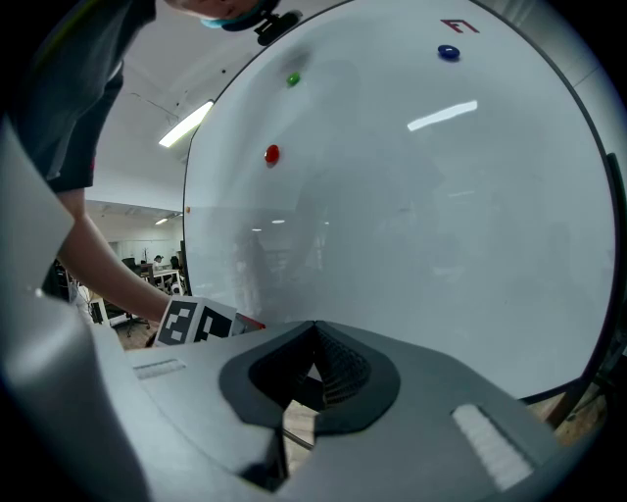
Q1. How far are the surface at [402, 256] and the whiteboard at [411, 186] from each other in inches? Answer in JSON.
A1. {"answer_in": 2.8}

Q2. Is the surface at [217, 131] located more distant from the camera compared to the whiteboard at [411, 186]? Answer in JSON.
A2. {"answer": true}

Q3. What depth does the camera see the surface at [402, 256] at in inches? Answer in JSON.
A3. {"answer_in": 5.4}

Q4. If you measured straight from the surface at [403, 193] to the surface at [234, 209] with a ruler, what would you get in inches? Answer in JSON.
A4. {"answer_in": 12.2}

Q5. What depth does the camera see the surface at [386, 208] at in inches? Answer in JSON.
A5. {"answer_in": 5.6}

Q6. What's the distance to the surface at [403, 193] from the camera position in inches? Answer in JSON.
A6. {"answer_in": 5.2}

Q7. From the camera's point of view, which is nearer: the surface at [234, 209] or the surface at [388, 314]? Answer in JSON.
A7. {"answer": "surface at [388, 314]"}

